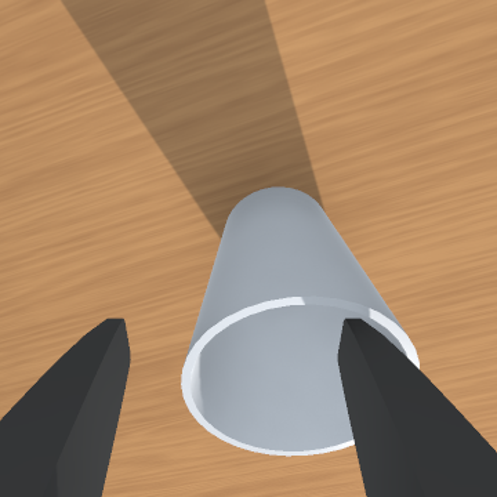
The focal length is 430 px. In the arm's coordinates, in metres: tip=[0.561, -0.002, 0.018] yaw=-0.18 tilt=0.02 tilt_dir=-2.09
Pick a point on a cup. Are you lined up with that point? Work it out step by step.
Cup: pixel (283, 349)
Where the gripper would land: (235, 238)
Error right in the image ~ 0.022 m
Error up in the image ~ -0.048 m
Image right, in the arm's axes = (cos(yaw), sin(yaw)) = (cos(-0.18), sin(-0.18)) = (0.984, -0.179)
Image up, in the arm's axes = (-sin(yaw), cos(yaw)) = (0.179, 0.984)
Move = error right * image right + error up * image up = 0.022 * (0.984, -0.179) + (-0.048) * (0.179, 0.984) = (0.013, -0.051) m
Goal = tip + move = (0.561, -0.002) + (0.013, -0.051) = (0.574, -0.053) m
Distance to move = sqrt(0.013**2 + (-0.051)**2) = 0.053 m
Lined up (within 0.02 m)? 0.053 >= 0.02, so no
